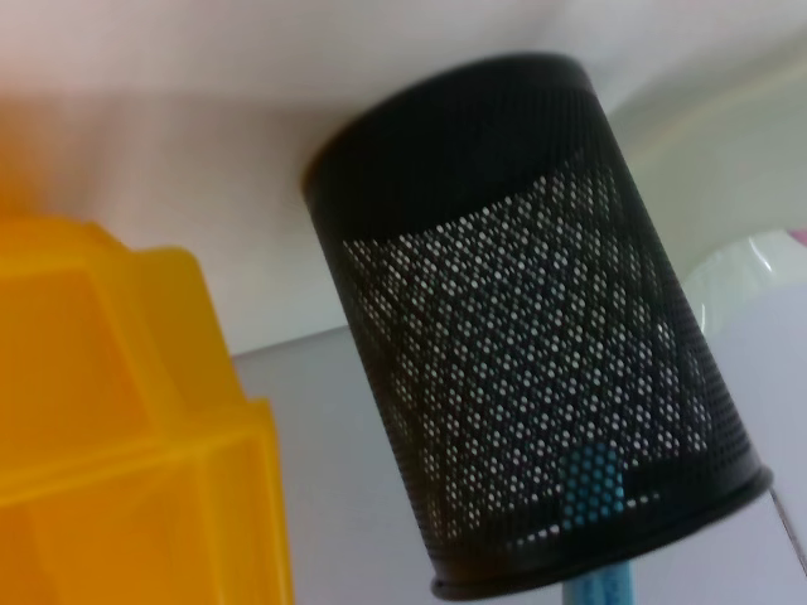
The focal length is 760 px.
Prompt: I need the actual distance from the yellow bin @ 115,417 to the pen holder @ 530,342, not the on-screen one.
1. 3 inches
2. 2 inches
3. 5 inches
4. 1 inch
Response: 1

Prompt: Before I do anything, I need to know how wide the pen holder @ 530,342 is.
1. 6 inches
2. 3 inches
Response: 2

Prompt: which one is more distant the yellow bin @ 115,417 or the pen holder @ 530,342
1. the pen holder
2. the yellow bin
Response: 1

